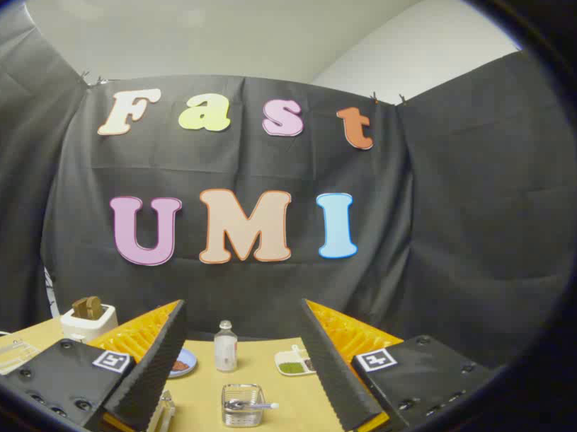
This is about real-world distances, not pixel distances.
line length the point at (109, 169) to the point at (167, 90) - 0.566 m.
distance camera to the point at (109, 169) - 0.746 m.
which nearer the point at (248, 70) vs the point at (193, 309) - The point at (193, 309).
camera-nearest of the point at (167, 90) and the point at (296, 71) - The point at (167, 90).
